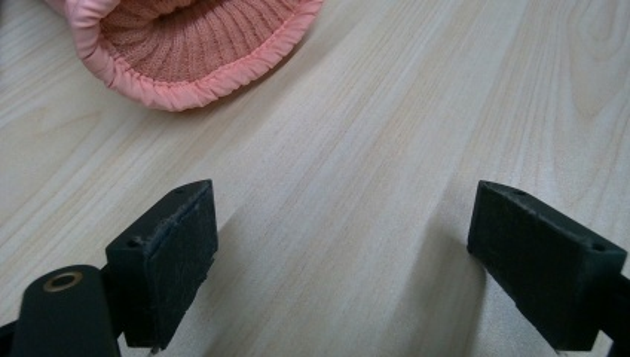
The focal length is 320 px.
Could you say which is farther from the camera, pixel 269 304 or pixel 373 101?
pixel 373 101

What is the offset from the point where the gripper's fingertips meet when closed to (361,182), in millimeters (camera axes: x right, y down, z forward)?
(7, -6, 2)

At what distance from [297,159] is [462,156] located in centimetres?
6.2

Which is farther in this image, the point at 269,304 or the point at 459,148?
the point at 459,148

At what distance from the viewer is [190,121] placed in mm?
127

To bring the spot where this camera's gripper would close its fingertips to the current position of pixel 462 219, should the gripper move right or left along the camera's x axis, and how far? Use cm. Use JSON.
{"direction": "right", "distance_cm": 4.1}

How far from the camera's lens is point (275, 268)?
10.1cm

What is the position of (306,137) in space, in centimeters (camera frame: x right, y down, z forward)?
(-0.3, -1.6, 12.4)

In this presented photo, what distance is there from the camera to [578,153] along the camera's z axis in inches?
4.79

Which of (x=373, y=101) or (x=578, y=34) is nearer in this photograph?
(x=373, y=101)

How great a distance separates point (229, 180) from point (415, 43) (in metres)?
0.105

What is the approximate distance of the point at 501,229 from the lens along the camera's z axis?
80 mm

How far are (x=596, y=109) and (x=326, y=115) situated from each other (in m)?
0.111

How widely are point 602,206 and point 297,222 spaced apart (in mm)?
106

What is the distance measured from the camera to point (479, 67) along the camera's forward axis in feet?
0.466

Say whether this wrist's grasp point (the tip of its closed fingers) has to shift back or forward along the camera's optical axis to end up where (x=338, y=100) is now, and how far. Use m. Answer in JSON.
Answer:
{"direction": "forward", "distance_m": 0.019}

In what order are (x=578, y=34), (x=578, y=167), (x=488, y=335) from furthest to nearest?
(x=578, y=34) → (x=578, y=167) → (x=488, y=335)

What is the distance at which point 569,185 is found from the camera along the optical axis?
11.5 cm

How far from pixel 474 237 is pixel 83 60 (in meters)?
0.124

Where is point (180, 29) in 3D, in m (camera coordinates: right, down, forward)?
(-0.045, -0.050, 0.108)

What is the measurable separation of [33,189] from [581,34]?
241 mm

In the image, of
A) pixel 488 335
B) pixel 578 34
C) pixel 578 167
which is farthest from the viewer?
pixel 578 34

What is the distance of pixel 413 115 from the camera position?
130 millimetres

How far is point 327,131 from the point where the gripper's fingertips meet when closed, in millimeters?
29

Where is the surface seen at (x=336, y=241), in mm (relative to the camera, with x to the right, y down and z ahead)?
(7, 20, 105)

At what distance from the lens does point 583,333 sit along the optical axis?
6.4cm

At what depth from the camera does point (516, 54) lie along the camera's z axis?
0.146 meters
